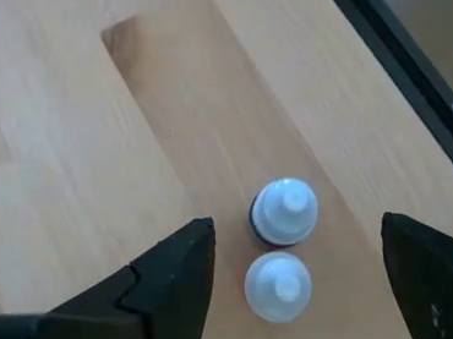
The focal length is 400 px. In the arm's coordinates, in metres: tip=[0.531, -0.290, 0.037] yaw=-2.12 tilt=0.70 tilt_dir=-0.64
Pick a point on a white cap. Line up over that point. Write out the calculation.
White cap: pixel (284, 212)
Going straight down, the gripper lands at: (295, 225)
Offset right in the image ≈ -0.004 m
Offset up in the image ≈ 0.002 m
Image right, in the arm's axes = (cos(yaw), sin(yaw)) = (cos(-2.12), sin(-2.12)) = (-0.522, -0.853)
Image up, in the arm's axes = (-sin(yaw), cos(yaw)) = (0.853, -0.522)
Move = offset right * image right + offset up * image up = -0.004 * (-0.522, -0.853) + 0.002 * (0.853, -0.522) = (0.004, 0.002) m
New position = tip + move = (0.531, -0.290) + (0.004, 0.002) = (0.535, -0.288) m
Length of the move = sqrt(0.004^2 + 0.002^2) = 0.004 m
Already lined up (within 0.02 m)? 0.004 < 0.02, so yes
